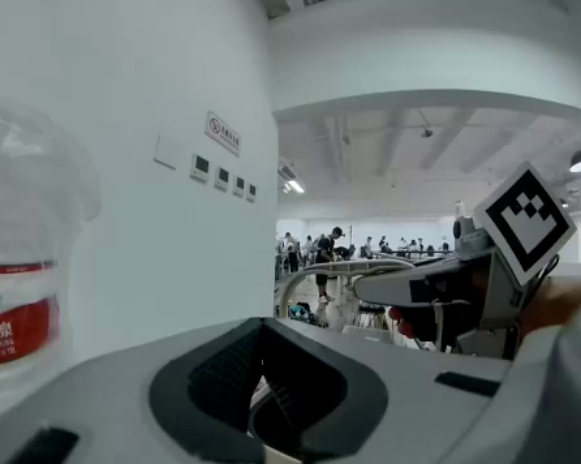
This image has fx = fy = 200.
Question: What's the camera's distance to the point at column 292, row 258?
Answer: Relative to the camera, the point at column 292, row 258 sits at a depth of 532.3 centimeters.

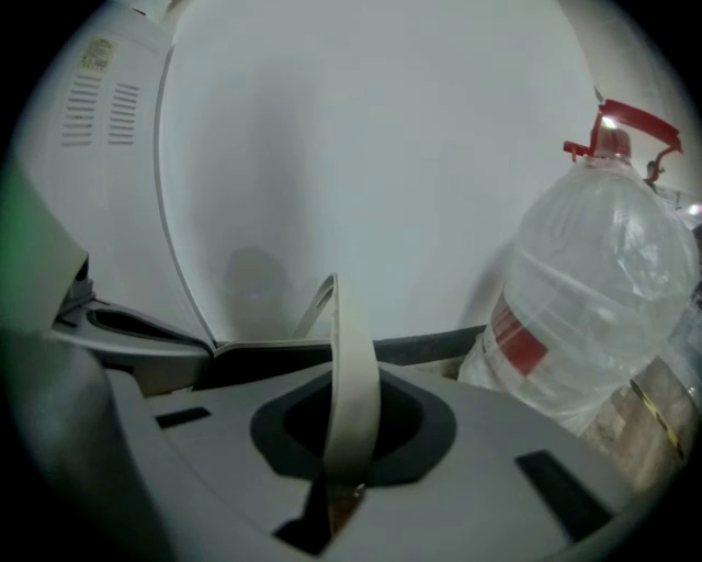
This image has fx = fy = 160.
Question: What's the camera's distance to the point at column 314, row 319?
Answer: Relative to the camera, the point at column 314, row 319 sits at a depth of 31.1 centimeters.

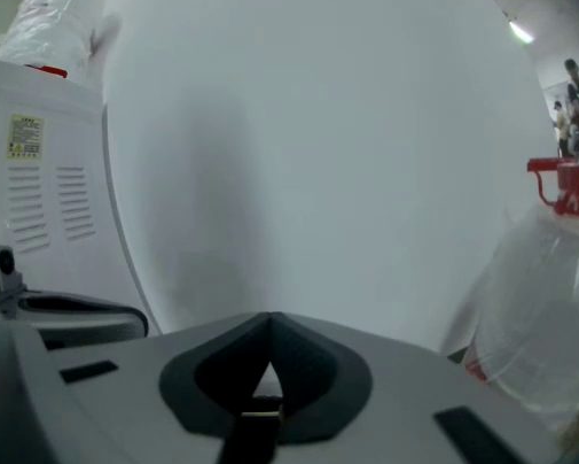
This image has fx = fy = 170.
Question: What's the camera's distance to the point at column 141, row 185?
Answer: Relative to the camera, the point at column 141, row 185 sits at a depth of 22.1 centimeters.

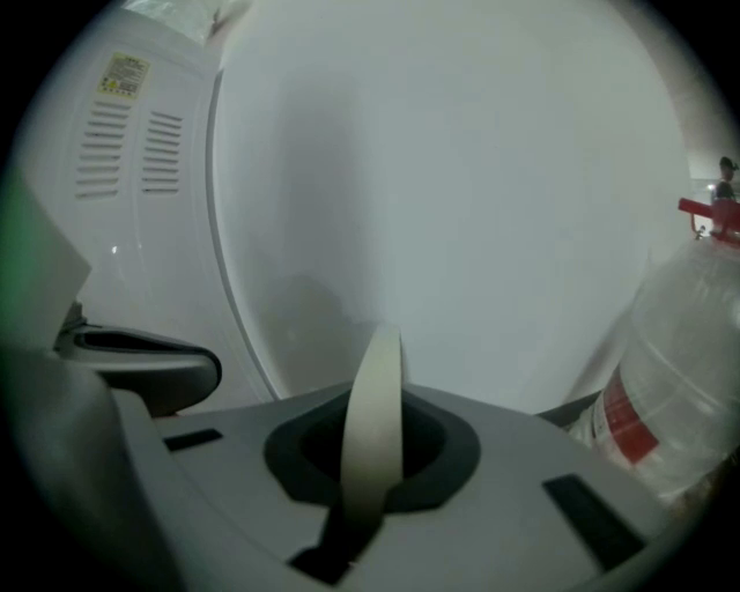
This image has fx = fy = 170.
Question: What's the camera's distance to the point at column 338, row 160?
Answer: Relative to the camera, the point at column 338, row 160 sits at a depth of 15.1 centimeters.

